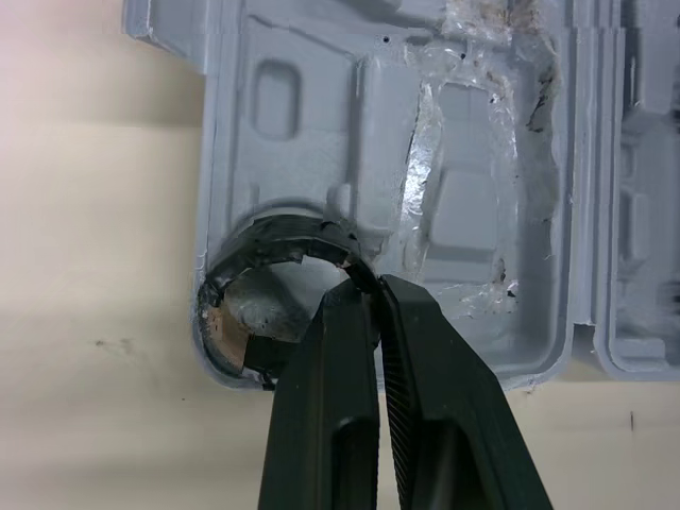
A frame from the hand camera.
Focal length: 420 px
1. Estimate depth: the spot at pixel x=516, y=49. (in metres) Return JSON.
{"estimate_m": 0.148}
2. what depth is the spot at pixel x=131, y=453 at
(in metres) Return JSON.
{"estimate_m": 0.122}
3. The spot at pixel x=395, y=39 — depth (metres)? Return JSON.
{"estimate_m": 0.135}
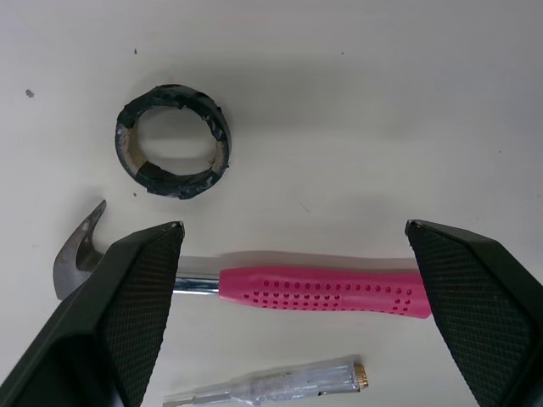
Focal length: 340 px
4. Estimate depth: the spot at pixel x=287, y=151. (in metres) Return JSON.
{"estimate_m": 0.132}
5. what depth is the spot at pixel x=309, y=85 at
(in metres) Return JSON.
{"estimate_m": 0.120}
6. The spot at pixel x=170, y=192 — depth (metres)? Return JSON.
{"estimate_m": 0.133}
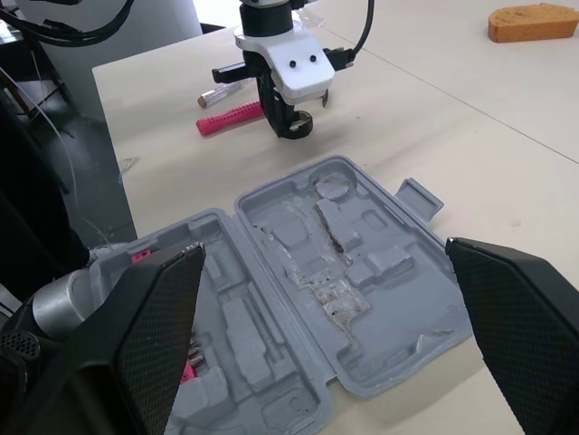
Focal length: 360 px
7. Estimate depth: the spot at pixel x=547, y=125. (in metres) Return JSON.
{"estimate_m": 0.378}
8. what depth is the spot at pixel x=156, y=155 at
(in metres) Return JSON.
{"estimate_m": 0.422}
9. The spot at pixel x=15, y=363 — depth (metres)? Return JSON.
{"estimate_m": 0.257}
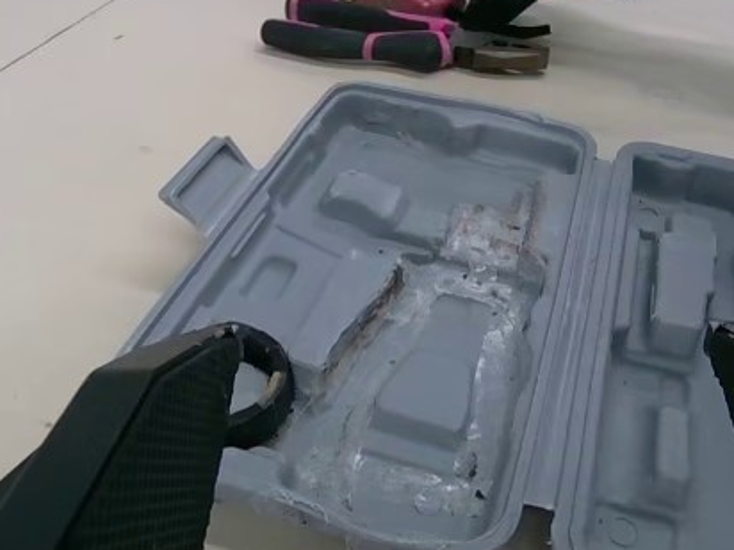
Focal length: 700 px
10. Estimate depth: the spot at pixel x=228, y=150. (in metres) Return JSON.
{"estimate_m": 0.259}
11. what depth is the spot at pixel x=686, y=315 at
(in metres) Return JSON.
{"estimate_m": 0.219}
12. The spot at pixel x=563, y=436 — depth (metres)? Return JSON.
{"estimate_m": 0.187}
